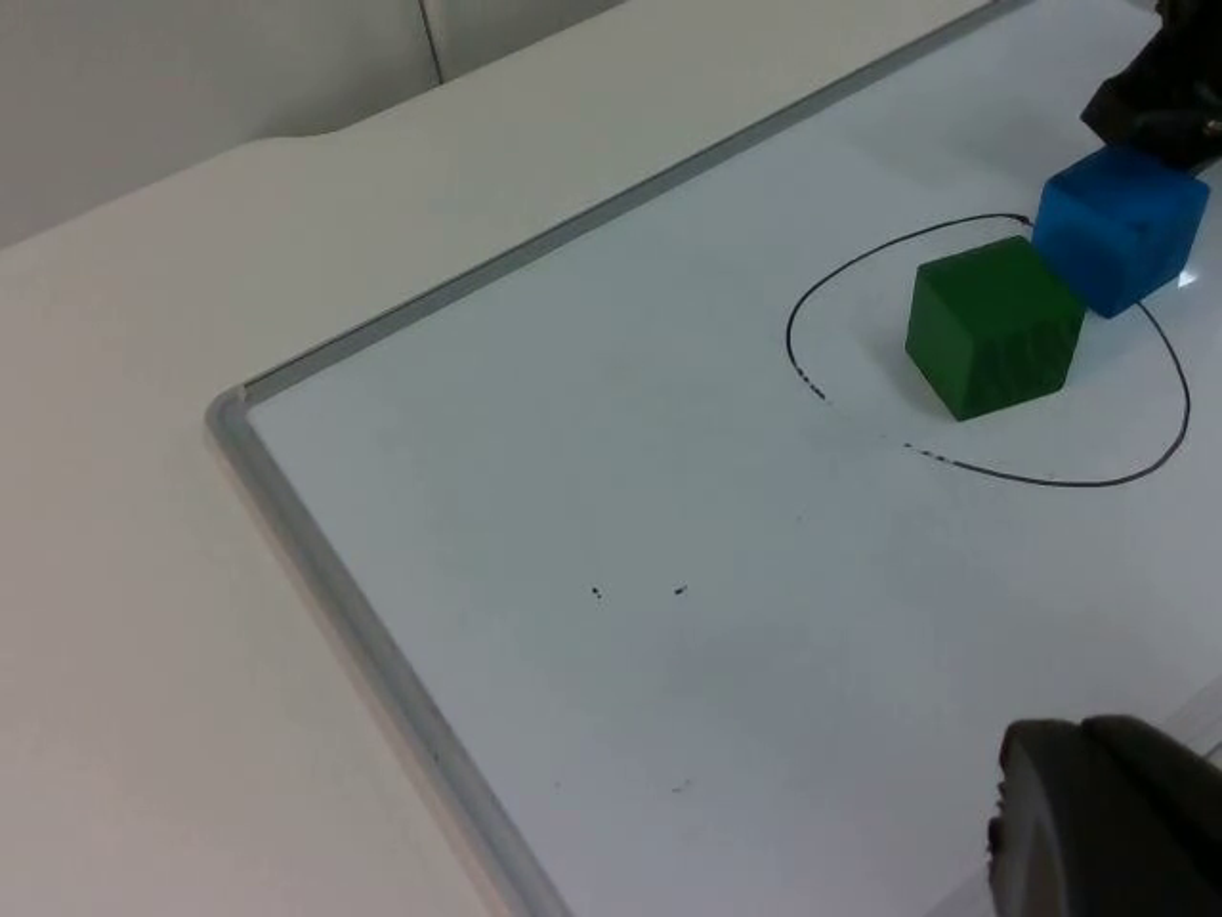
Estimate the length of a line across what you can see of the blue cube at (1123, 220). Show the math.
Physical size: about 6.8 cm
Opposite edges: (1085, 158), (1164, 284)
Apparent size = sqrt((1164 - 1085)^2 + (284 - 158)^2) = 149 px
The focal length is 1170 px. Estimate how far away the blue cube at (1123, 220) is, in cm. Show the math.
Distance = focal length * physical size / apparent size = 1170 * 6.8 / 149 = 53.4 cm
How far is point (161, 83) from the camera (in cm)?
65.0
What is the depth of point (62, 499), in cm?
52.8
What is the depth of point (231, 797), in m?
0.422
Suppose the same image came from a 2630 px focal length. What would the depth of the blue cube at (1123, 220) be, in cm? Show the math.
Distance = focal length * physical size / apparent size = 2630 * 6.8 / 149 = 120.0 cm
